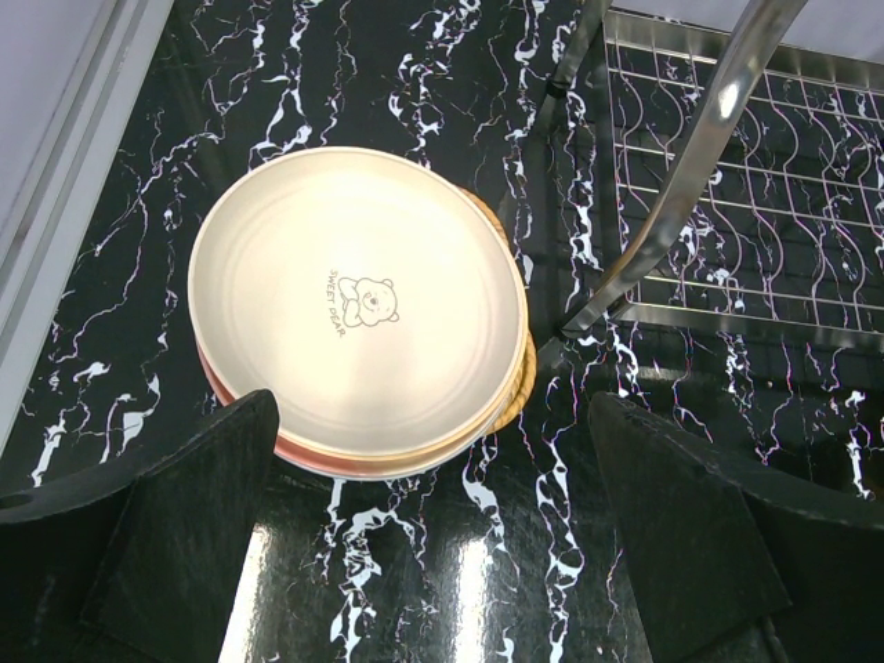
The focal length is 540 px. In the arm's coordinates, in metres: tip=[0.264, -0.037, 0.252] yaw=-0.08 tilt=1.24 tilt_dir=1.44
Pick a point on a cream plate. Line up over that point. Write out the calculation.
Cream plate: pixel (354, 290)
Spot straight below the gripper: (392, 479)
Gap right in the image ≈ -0.030 m
Gap up in the image ≈ 0.113 m
Image right, in the arm's axes = (cos(yaw), sin(yaw)) = (cos(-0.08), sin(-0.08)) = (0.997, -0.080)
Image up, in the arm's axes = (-sin(yaw), cos(yaw)) = (0.080, 0.997)
Move = gap right × image right + gap up × image up = -0.030 × (0.997, -0.080) + 0.113 × (0.080, 0.997) = (-0.021, 0.115) m
Target = tip + move = (0.264, -0.037) + (-0.021, 0.115) = (0.243, 0.078) m
Length of the move = √((-0.021)² + 0.115²) = 0.117 m
Already lined up (within 0.02 m)? 0.117 ≥ 0.02, so no
